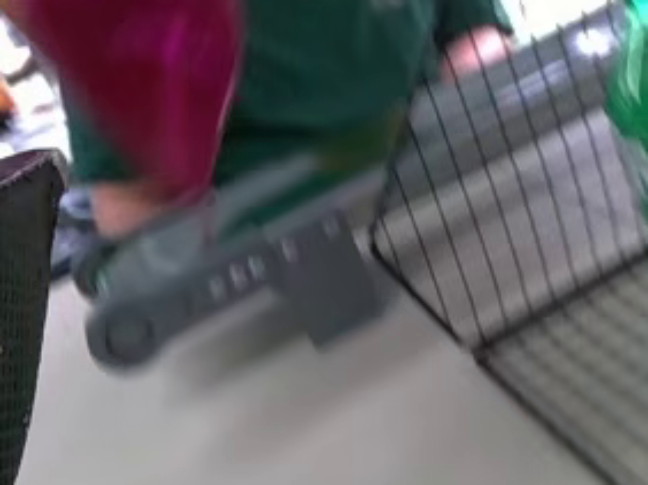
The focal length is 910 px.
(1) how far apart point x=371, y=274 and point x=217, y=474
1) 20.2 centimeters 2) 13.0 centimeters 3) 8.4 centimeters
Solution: 2
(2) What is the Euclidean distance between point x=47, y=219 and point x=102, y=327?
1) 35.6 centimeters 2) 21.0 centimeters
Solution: 1
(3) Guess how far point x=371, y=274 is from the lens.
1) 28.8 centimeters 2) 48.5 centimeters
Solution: 2
